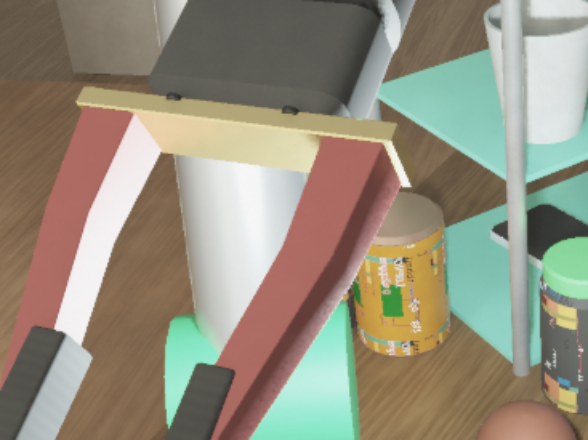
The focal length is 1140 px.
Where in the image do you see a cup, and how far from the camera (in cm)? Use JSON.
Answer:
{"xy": [550, 63], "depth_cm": 76.1}

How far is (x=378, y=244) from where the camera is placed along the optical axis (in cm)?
82.6

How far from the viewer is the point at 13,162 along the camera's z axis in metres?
1.26

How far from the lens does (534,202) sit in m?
1.04

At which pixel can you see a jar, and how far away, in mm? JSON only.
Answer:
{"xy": [585, 325], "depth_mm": 752}

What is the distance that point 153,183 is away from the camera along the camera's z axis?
118.1 cm

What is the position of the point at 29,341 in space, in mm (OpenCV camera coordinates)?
(-62, 29, 273)

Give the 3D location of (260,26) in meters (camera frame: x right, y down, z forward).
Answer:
(-0.009, -0.051, 0.296)

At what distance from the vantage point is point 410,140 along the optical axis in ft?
3.92

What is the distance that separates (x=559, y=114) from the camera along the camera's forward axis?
788mm

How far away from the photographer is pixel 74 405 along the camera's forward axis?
887 mm

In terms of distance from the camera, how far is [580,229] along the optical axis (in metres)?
0.98
